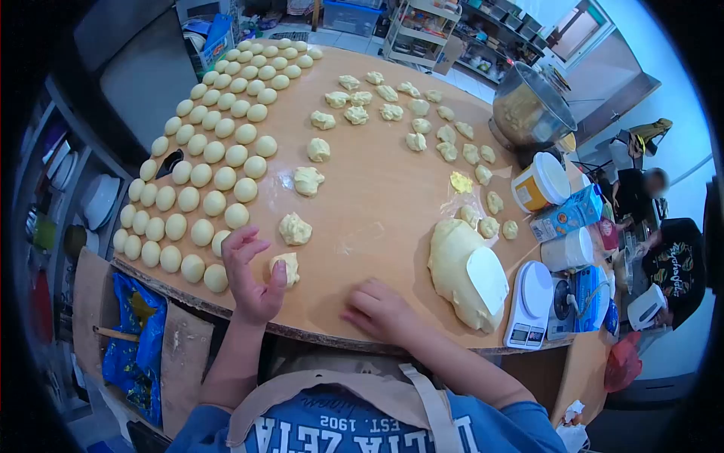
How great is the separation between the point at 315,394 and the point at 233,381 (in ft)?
0.50

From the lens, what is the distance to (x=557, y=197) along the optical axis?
39.8 cm

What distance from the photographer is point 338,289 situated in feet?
1.12

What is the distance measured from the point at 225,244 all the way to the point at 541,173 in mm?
589

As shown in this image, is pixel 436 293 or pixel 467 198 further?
pixel 467 198

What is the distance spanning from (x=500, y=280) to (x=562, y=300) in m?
0.30

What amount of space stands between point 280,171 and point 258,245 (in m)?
0.20

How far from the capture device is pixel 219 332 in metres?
0.28

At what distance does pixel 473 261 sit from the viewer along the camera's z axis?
34.0 centimetres

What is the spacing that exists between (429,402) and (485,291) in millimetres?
219

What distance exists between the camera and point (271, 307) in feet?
0.82

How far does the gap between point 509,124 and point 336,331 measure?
2.053 ft

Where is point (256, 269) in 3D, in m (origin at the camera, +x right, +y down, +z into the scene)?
(-0.170, 0.052, 0.325)

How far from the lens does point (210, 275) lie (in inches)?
11.32

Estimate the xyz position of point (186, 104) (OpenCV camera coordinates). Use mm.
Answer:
(-421, -303, 349)

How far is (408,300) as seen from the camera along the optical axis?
36.8 cm

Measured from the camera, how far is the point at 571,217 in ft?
1.21

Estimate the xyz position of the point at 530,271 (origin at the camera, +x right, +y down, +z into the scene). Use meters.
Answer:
(0.353, 0.079, 0.407)

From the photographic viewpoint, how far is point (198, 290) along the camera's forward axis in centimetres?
29.4
